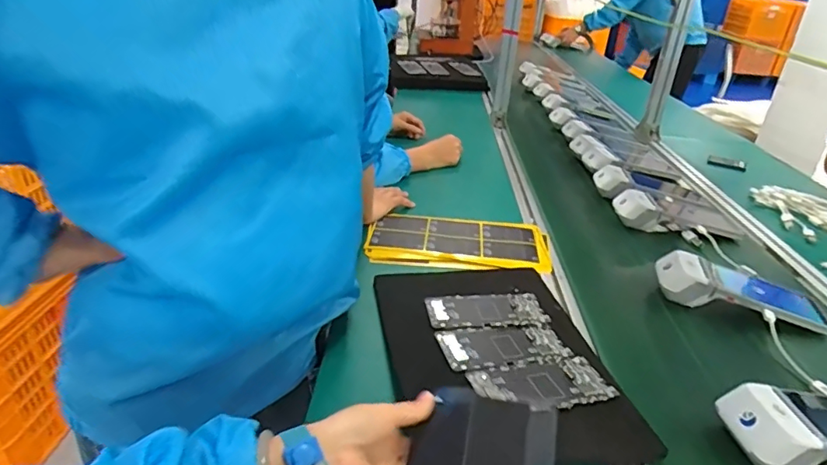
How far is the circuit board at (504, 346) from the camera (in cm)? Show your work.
Endpoints: (442, 352), (560, 340)
Physical span ≈ 14.2 cm
Span in the image = √((560 - 442)² + (352 - 340)²) = 119 px
Focal length ≈ 530 px
Depth = focal length · physical span / span in the image = 530 · 14.2 / 119 = 63.2 cm
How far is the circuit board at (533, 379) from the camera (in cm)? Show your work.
Endpoints: (465, 373), (619, 395)
Physical span ≈ 16.9 cm
Span in the image = √((619 - 465)² + (395 - 373)²) = 156 px
Depth = focal length · physical span / span in the image = 530 · 16.9 / 156 = 57.4 cm
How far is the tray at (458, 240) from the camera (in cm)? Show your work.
Endpoints: (366, 238), (549, 250)
Physical span ≈ 30.6 cm
Span in the image = √((549 - 366)² + (250 - 238)²) = 183 px
Depth = focal length · physical span / span in the image = 530 · 30.6 / 183 = 88.6 cm
